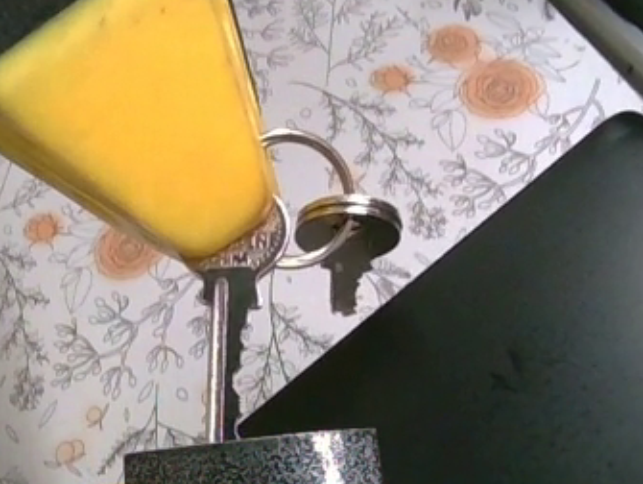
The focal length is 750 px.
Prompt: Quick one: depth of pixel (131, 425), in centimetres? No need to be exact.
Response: Roughly 32cm from the viewpoint.

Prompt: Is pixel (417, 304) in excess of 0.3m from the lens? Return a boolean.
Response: False

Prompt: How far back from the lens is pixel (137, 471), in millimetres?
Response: It's 87mm away.

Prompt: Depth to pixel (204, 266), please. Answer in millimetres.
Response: 106mm, roughly.

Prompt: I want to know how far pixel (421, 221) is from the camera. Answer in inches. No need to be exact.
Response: 14in, roughly.

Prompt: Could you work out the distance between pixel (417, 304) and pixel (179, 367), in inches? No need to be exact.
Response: About 9in apart.

